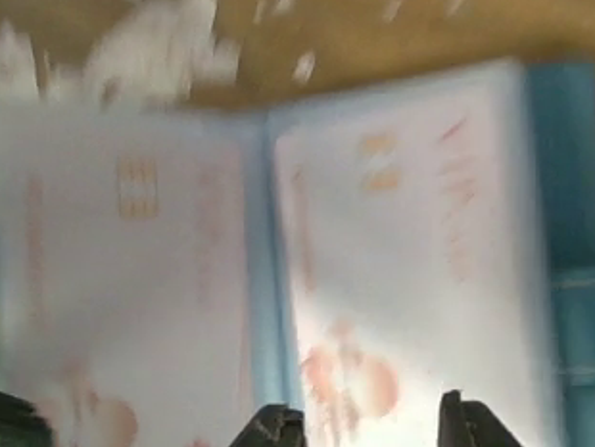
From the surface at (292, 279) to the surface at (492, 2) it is 0.074 m.
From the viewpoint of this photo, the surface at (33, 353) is 0.146 m away.
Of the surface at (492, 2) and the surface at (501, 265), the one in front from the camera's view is the surface at (501, 265).
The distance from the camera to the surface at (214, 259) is 0.171 m.
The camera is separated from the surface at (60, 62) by 0.211 m.
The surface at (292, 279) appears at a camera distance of 0.164 m.
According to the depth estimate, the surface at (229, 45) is 0.187 m from the camera.
